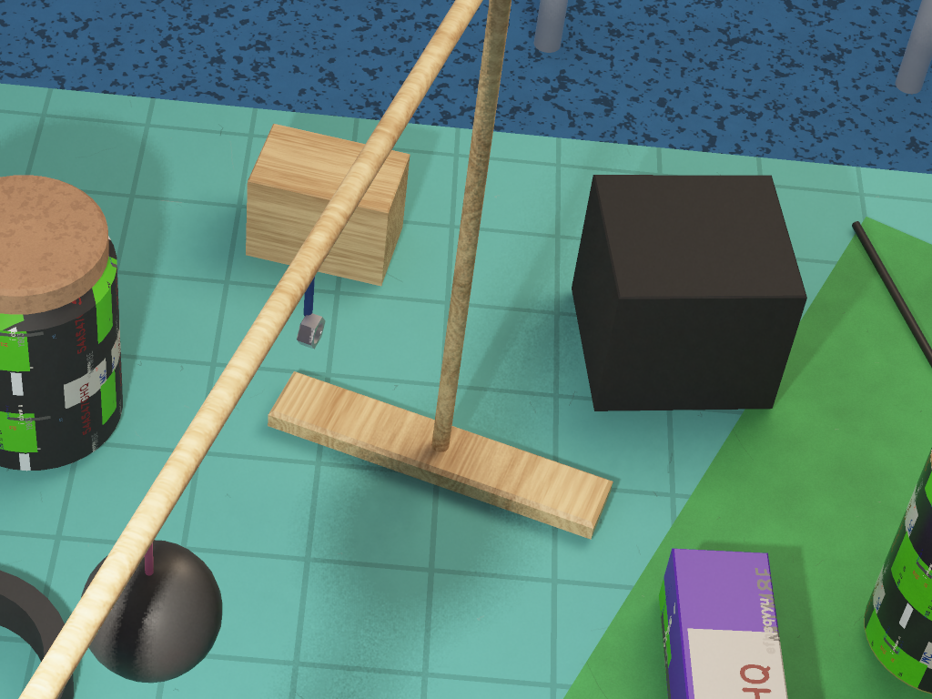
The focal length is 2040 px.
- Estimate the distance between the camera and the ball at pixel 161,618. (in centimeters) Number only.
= 55.4
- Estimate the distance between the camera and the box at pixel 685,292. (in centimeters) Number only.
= 92.7
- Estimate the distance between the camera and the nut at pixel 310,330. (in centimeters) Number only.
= 62.8
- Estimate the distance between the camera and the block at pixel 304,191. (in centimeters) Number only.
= 99.0
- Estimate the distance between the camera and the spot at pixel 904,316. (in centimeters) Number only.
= 104.0
